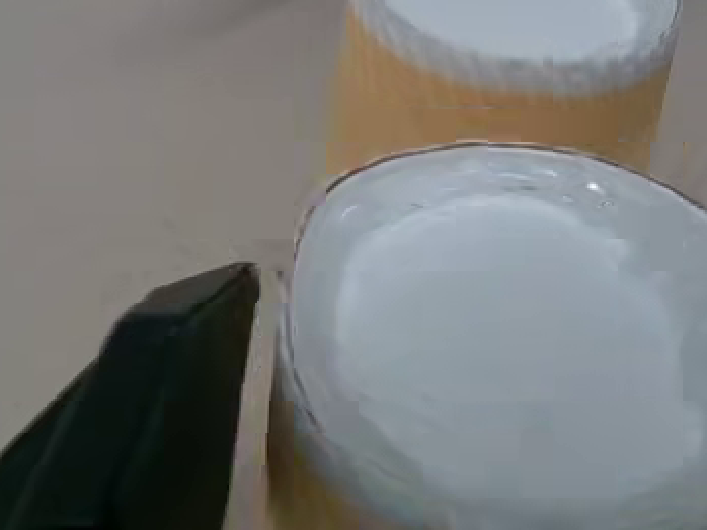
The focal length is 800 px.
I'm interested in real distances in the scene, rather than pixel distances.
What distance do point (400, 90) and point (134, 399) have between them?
64 mm

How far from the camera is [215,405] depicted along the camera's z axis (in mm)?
86

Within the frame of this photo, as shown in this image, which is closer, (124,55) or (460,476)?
(460,476)

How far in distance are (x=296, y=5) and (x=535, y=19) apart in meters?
0.158

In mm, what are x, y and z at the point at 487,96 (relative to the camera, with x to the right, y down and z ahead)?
(19, -24, 109)

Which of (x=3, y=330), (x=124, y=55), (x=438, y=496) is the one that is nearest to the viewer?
(x=438, y=496)

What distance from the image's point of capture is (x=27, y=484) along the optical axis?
6.6 centimetres

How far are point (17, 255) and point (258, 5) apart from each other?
0.116m

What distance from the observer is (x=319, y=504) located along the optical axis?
69 mm

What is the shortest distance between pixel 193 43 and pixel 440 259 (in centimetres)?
18.3

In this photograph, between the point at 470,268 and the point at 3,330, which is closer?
the point at 470,268

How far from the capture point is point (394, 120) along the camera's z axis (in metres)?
0.120

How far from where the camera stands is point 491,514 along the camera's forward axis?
61mm

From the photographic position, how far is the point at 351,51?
0.408 ft

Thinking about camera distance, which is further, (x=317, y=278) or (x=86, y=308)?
(x=86, y=308)

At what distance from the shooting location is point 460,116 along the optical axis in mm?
113

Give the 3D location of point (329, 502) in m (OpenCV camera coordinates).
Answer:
(-0.002, 0.020, 0.068)

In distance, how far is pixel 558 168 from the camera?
0.286 feet

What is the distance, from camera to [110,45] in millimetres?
239

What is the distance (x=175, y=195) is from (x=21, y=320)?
0.047 m

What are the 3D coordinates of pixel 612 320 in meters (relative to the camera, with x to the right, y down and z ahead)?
(0.024, 0.005, 0.073)

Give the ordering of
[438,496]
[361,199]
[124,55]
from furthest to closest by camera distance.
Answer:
[124,55], [361,199], [438,496]

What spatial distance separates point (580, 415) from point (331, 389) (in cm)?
2.1
